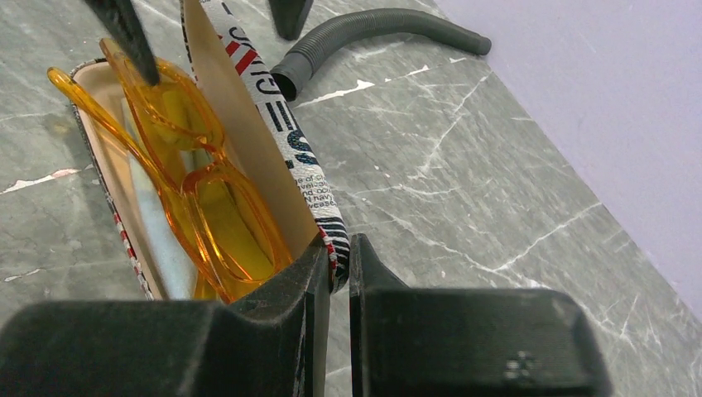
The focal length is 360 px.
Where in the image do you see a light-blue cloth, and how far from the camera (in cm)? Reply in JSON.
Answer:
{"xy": [153, 223], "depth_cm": 15.7}

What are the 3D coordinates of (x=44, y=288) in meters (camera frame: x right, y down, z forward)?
(-0.121, 0.035, 0.137)

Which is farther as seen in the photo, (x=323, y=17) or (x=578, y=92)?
(x=578, y=92)

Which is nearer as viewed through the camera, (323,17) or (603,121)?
(323,17)

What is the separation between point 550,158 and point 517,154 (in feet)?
0.264

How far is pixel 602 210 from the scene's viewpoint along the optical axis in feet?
1.604

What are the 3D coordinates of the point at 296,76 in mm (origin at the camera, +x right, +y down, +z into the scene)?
(-41, -82, 245)

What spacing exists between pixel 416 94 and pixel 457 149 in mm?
70

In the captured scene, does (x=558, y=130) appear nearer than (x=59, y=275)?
No

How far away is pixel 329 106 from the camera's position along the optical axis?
0.932 ft

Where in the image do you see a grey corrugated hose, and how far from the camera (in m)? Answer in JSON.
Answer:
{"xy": [372, 29], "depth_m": 0.350}

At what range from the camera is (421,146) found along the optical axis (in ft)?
1.067

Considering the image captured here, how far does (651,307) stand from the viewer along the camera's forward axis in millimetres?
424

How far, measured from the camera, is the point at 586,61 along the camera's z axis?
0.453 metres

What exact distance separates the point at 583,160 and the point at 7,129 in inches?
22.96

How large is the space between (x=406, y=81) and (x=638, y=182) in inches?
13.81

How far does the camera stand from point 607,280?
0.396 m

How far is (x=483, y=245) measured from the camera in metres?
0.305

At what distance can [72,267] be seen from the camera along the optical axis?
0.476ft
